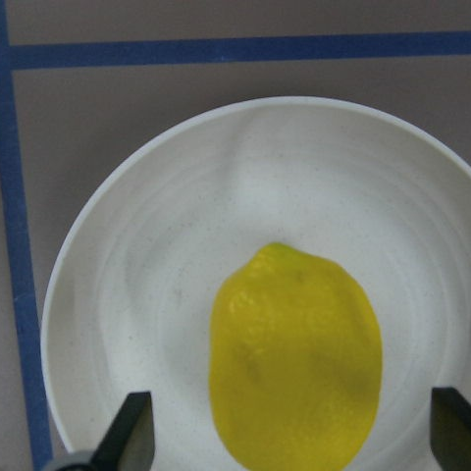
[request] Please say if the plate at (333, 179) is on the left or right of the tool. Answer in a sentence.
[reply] From the hand's current position, the plate is to the right.
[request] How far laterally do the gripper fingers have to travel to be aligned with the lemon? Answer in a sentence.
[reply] Seen from the wrist camera, the lemon is offset from the fingertips by 0.1 cm to the right.
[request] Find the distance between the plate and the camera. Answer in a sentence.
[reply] Along the camera's viewing axis, the plate is 19.4 cm out.
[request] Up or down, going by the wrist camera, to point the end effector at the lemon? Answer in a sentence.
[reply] To aim directly at the lemon, the end effector must shift, in its own camera frame, up.
